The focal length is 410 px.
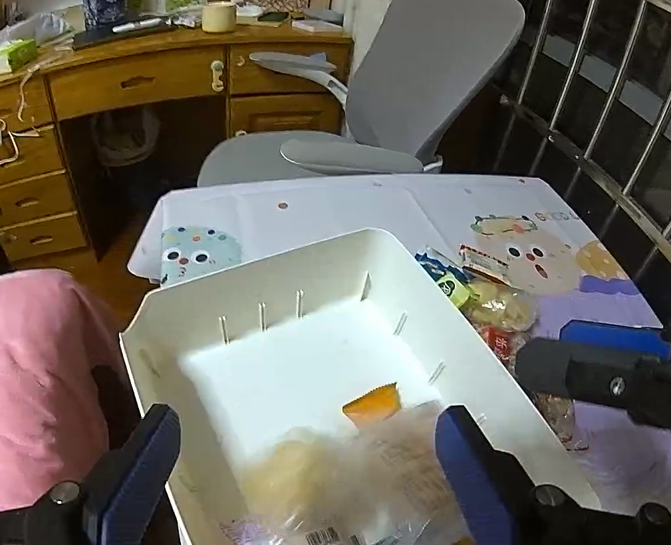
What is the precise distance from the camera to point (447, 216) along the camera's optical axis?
55.5 cm

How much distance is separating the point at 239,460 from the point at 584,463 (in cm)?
32.6

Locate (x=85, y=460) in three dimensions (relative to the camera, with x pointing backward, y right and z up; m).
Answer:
(-0.444, -0.343, -0.255)

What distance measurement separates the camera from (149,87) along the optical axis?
3.052 feet

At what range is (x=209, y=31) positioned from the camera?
0.933 m

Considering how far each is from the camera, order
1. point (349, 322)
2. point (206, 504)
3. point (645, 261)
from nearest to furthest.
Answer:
point (206, 504) → point (349, 322) → point (645, 261)

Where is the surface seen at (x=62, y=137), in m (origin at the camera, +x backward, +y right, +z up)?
(-0.934, -0.762, 0.404)

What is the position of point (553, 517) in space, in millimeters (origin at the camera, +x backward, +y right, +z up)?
(-68, 49, -52)

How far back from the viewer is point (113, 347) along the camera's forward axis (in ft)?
2.109

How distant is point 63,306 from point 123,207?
108.4 centimetres

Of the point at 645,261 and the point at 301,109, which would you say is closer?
the point at 645,261

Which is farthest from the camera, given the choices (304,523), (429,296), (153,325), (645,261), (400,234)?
(645,261)

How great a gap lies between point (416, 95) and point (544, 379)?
2.462 ft

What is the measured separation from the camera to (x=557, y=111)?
0.733m

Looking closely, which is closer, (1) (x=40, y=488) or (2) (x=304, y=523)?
(2) (x=304, y=523)

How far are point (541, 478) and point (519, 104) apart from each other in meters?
0.849

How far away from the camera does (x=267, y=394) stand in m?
0.333

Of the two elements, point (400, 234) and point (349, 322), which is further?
point (400, 234)

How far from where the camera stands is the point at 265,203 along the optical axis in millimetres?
520

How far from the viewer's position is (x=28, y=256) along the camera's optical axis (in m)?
1.120

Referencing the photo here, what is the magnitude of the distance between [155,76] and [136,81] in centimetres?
5.2

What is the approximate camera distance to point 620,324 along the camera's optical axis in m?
0.460

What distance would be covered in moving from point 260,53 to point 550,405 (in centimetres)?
101.1
